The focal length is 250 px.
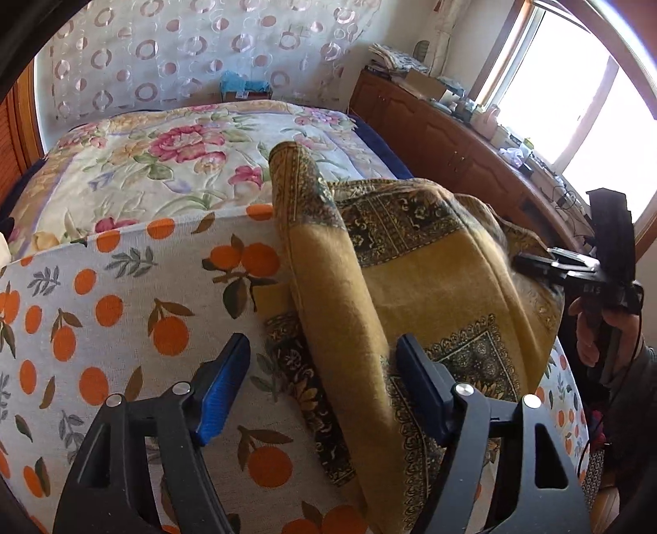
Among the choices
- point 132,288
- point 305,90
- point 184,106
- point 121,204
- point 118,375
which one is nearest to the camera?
point 118,375

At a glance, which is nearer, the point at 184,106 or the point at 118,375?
the point at 118,375

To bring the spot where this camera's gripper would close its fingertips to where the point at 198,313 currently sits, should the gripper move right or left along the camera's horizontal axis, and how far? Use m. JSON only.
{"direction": "left", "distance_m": 0.067}

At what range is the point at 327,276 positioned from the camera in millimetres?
113

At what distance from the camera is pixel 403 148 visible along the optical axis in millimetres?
1431

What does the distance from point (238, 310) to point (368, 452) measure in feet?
0.319

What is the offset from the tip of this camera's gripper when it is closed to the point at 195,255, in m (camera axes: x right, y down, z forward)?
(-0.078, -0.048, 0.013)

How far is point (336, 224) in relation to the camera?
0.129m

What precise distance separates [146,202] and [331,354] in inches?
23.49

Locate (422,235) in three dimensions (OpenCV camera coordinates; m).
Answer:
(0.065, -0.027, 0.155)

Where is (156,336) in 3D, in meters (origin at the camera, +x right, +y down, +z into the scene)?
(-0.087, 0.031, 0.109)

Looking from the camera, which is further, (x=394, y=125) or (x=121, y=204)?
(x=394, y=125)

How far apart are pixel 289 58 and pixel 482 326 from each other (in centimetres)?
190.3

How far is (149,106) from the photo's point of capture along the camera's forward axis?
1.084m

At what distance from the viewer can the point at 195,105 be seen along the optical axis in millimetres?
1266

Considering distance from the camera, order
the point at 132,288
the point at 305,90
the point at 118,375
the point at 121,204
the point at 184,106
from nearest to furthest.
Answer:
1. the point at 118,375
2. the point at 132,288
3. the point at 121,204
4. the point at 184,106
5. the point at 305,90

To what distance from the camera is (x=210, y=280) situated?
0.451 ft

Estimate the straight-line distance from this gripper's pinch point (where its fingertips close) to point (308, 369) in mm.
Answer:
19

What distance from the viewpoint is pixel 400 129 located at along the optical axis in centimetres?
140.0

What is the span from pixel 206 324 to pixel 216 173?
604 mm

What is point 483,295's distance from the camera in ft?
0.438

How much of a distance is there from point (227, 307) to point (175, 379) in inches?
1.95

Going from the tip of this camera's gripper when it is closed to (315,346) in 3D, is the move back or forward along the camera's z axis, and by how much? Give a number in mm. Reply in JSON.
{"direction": "back", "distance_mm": 21}

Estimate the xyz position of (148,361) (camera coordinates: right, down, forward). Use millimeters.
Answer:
(-88, 43, 101)

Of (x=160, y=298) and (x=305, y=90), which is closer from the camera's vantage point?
(x=160, y=298)

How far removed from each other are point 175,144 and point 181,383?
83.7cm

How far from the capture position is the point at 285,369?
120 mm
